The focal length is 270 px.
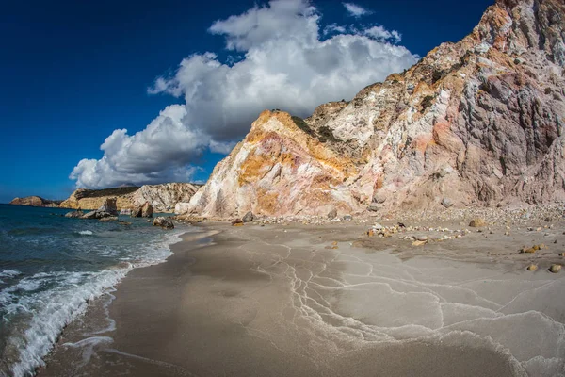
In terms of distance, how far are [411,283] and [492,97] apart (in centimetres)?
1816

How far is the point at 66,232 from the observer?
18.8m

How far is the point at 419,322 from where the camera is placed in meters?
4.10

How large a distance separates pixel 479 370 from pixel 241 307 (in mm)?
3852

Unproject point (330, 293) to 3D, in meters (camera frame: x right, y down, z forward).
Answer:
(1.04, 2.25, 5.83)

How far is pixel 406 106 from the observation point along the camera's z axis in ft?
91.0

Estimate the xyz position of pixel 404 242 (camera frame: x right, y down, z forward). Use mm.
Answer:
(4175, 1854, 9312)

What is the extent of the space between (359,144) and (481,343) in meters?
33.4

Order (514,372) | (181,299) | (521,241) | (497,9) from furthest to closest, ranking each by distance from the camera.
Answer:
(497,9) > (521,241) > (181,299) > (514,372)

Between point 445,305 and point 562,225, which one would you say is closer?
point 445,305

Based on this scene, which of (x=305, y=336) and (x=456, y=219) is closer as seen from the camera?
(x=305, y=336)

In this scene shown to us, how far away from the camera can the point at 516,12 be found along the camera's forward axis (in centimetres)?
2122

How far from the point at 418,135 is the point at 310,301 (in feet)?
67.3

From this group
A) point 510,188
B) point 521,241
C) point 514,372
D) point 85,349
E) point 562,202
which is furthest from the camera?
point 510,188

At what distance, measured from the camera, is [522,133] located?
15.7 m

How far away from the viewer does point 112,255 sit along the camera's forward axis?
35.5 feet

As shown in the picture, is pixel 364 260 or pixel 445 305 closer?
pixel 445 305

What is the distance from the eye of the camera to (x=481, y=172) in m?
17.1

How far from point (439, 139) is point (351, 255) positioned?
16135mm

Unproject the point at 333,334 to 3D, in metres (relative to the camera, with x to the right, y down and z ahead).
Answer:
(0.79, 2.24, 4.18)

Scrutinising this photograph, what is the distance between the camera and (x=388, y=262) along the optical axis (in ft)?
23.8

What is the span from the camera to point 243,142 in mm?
34469

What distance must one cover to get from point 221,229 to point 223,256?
11.8 metres
